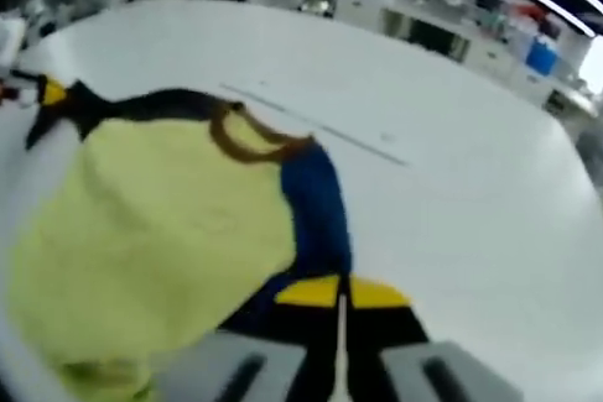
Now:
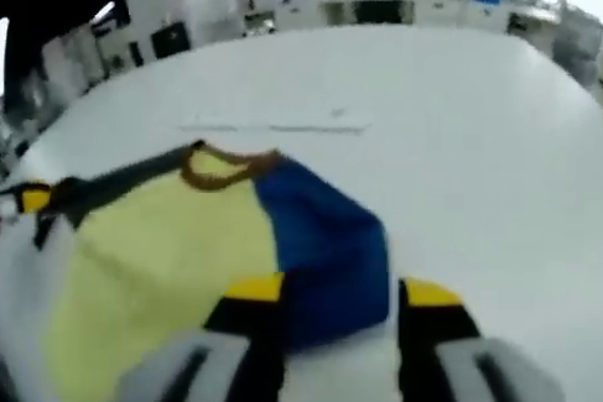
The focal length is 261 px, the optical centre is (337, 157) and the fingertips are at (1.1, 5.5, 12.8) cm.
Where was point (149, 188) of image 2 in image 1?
[173, 128]
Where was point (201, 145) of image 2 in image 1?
[239, 108]
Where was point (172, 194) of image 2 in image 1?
[196, 147]
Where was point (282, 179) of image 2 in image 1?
[308, 172]
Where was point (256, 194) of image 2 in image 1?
[279, 180]
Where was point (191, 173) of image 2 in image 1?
[221, 133]
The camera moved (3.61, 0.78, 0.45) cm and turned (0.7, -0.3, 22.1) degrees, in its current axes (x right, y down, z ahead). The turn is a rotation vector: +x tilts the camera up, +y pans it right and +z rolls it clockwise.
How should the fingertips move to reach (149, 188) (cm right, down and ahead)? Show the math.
In image 1: (173, 128)
Lens distortion: too large to triangulate
Estimated depth ≈ 24.9 cm
Right of the camera ≈ -22.4 cm
Down from the camera ≈ 3.7 cm
Offset = (right, down, depth) - fingertips = (-22.4, 3.7, 24.9) - (1.1, 5.5, 12.8) = (-23.5, -1.8, 12.1) cm
If I closed now, would that point be between the fingertips? no
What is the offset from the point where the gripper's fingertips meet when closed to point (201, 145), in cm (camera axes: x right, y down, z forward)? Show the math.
In image 1: (239, 108)
Lens distortion: too large to triangulate
Estimated depth ≈ 30.2 cm
Right of the camera ≈ -17.5 cm
Down from the camera ≈ -1.5 cm
Offset = (right, down, depth) - fingertips = (-17.5, -1.5, 30.2) - (1.1, 5.5, 12.8) = (-18.6, -7.0, 17.4) cm
If I closed now, would that point be between the fingertips? no
